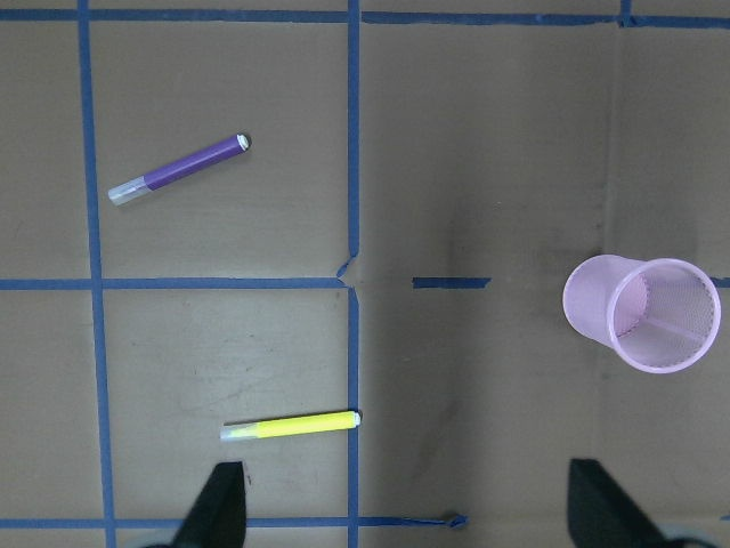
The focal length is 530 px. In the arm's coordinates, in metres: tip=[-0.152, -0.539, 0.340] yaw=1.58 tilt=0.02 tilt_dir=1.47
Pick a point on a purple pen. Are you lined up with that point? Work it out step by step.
Purple pen: pixel (234, 145)
Spot straight below the gripper: (374, 298)
Offset right in the image ≈ -0.125 m
Offset up in the image ≈ 0.140 m
Image right, in the arm's axes = (cos(yaw), sin(yaw)) = (cos(1.58), sin(1.58)) = (-0.009, 1.000)
Image up, in the arm's axes = (-sin(yaw), cos(yaw)) = (-1.000, -0.009)
Move = offset right × image right + offset up × image up = -0.125 × (-0.009, 1.000) + 0.140 × (-1.000, -0.009) = (-0.139, -0.126) m
Target = tip + move = (-0.152, -0.539) + (-0.139, -0.126) = (-0.291, -0.665) m
Distance to move = √((-0.139)² + (-0.126)²) = 0.188 m
Lined up (within 0.02 m)? 0.188 ≥ 0.02, so no
